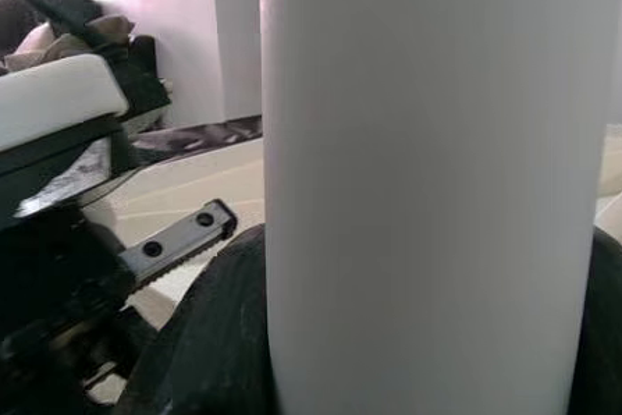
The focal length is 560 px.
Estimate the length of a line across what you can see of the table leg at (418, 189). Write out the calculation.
True size ~ 3.7 cm
Endpoints: (266, 189), (594, 189)
Size in the image = 594 - 266 = 328 px
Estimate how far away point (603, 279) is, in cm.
6.7
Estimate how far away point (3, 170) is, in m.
0.107
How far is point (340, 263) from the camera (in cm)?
5.8
